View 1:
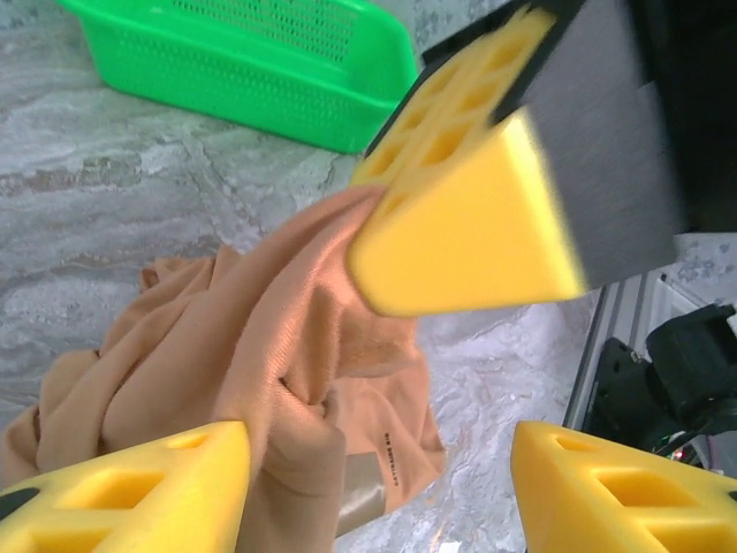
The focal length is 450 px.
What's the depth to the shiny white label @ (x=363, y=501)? 30.2 cm.
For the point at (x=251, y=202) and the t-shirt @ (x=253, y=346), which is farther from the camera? The point at (x=251, y=202).
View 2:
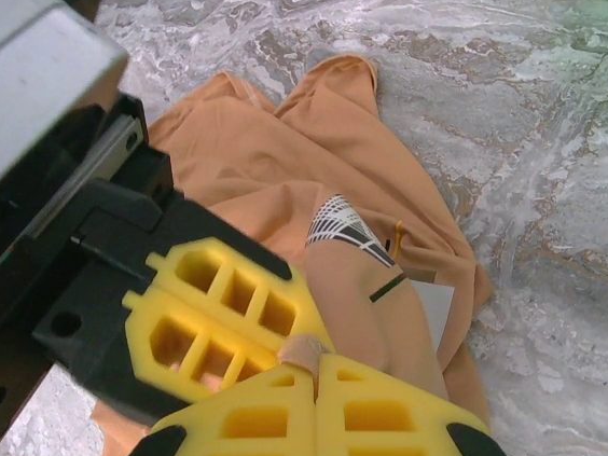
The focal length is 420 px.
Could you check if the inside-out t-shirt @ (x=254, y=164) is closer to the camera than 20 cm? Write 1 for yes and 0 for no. 0
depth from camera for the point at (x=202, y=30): 51.1 cm.
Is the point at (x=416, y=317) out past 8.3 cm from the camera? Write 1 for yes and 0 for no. 1
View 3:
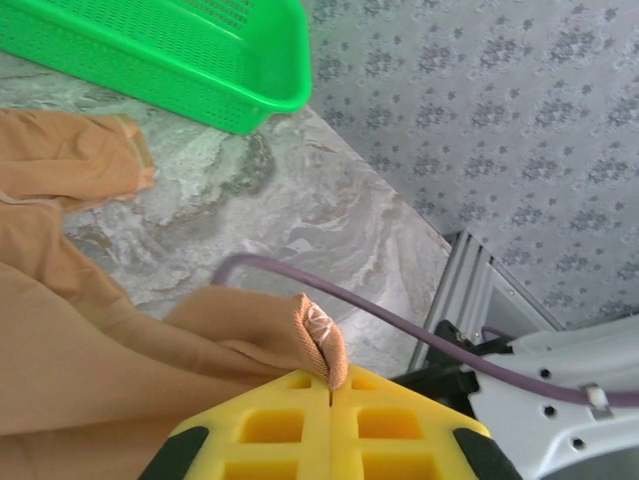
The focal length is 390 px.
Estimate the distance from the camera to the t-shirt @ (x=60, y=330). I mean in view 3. 24.5 cm.
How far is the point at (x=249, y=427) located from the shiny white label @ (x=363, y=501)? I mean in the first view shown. 24.5 cm.
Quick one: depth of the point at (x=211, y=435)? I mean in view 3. 6.1 cm.
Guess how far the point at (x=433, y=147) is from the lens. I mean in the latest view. 64.8 cm.
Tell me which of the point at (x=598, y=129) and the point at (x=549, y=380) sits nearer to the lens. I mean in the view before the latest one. The point at (x=549, y=380).
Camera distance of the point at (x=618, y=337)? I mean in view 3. 18.8 cm.
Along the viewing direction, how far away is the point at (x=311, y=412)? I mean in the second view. 6.8 cm.
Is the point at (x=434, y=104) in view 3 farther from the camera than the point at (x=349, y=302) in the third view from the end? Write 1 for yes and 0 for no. 1
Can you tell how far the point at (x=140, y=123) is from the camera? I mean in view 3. 44.0 cm.
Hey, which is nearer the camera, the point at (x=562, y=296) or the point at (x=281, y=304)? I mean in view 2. The point at (x=281, y=304).
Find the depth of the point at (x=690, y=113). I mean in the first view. 9.5 cm.
